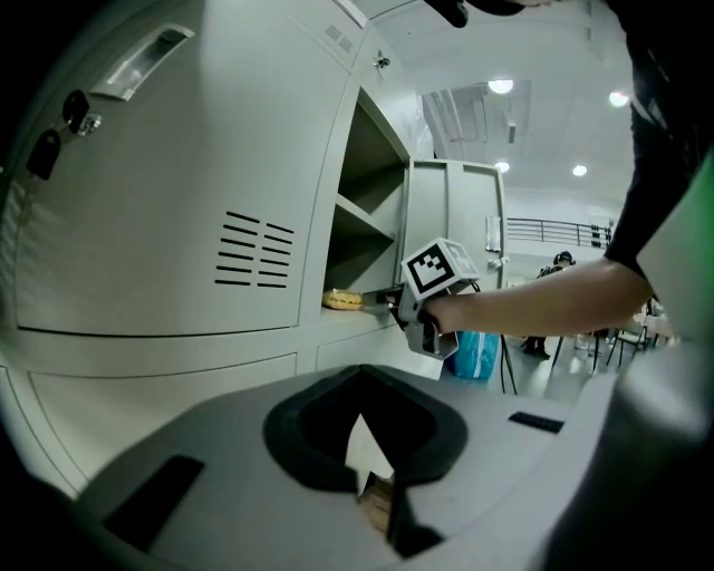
how far away is point (312, 134) from the camera in this shot
Round it.
=> ~6 inches
Tell me which of point (366, 204) and point (473, 156) is more distant from the lens.
=> Point (473, 156)
How big is the depth gap between point (406, 348) and point (244, 328)? Round it.
=> ~13 inches
How much more depth does point (346, 167) have than point (293, 216)? Round it.
=> ~13 inches
How far is point (366, 204) from point (406, 348)? Round it.
=> ~19 inches
